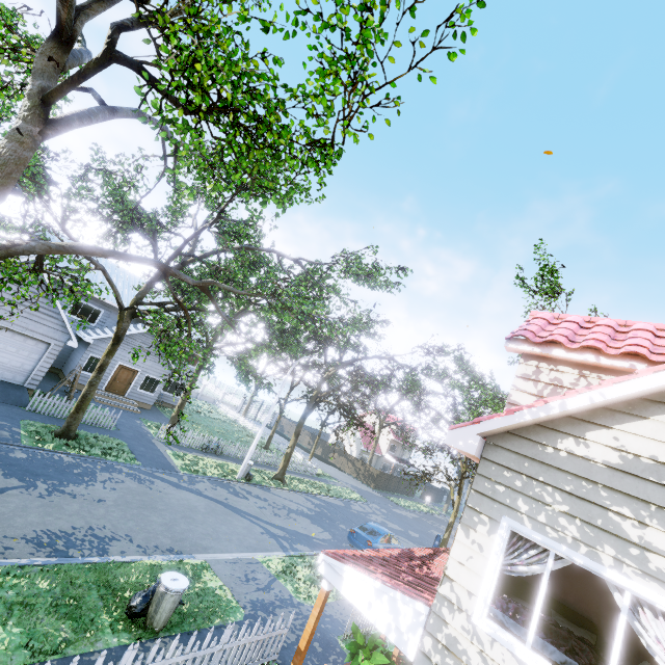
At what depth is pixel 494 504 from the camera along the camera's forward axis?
4840 millimetres

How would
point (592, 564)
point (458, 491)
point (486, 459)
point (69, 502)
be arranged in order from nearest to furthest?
point (592, 564)
point (486, 459)
point (69, 502)
point (458, 491)

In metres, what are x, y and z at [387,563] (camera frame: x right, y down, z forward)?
(1.05, 4.46, 6.41)

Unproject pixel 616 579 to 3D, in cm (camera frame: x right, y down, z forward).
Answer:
(328, 284, 383)

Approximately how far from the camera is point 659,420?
4.20 meters

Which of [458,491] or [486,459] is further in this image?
[458,491]

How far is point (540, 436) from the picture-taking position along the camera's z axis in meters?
4.86

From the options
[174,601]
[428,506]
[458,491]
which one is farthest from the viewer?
[428,506]

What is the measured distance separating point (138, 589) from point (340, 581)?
6082mm

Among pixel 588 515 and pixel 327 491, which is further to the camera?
pixel 327 491

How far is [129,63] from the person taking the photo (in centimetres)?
560

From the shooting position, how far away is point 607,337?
545cm

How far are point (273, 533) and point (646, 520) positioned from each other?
14854 millimetres

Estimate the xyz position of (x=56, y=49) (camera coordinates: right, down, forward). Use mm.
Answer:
(-4942, -5073, 5957)

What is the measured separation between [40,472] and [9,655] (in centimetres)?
760

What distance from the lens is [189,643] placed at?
20.1ft

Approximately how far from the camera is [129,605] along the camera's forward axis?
294 inches

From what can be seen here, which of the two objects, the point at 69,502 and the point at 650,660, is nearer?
the point at 650,660

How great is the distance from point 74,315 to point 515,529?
97.3 feet

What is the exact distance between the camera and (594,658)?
17.1 ft

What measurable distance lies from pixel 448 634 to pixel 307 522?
15943 millimetres

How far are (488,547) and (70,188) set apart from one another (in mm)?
14943

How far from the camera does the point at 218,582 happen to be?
1007cm
